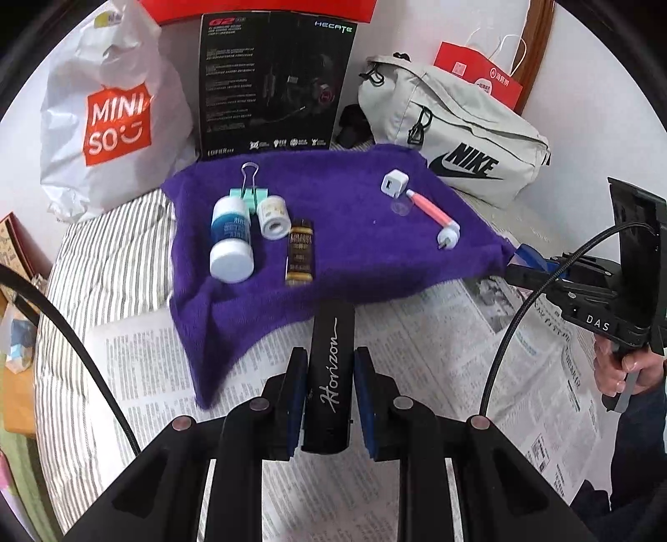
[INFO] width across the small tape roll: 2.7 cm
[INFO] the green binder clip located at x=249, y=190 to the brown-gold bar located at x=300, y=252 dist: 9.8 cm
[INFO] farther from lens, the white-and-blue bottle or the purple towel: The purple towel
